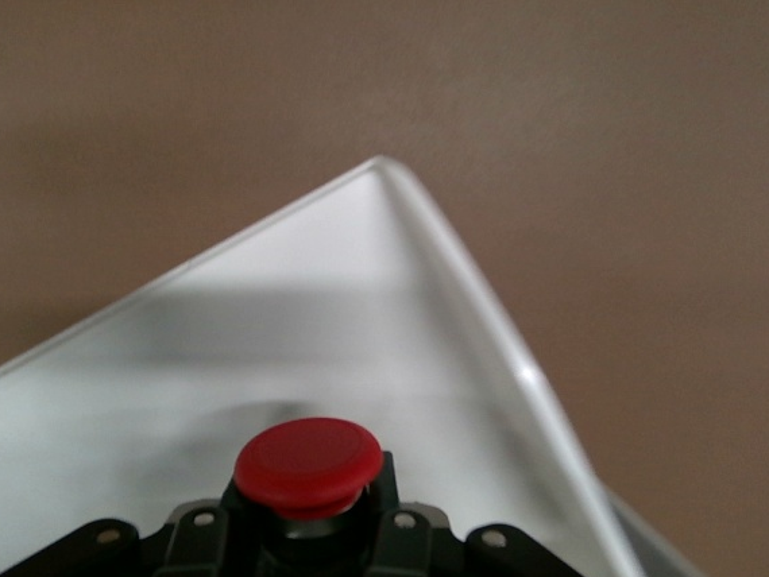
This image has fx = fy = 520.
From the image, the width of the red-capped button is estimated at 0.04 m.
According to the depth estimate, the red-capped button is 0.13 m from the camera.
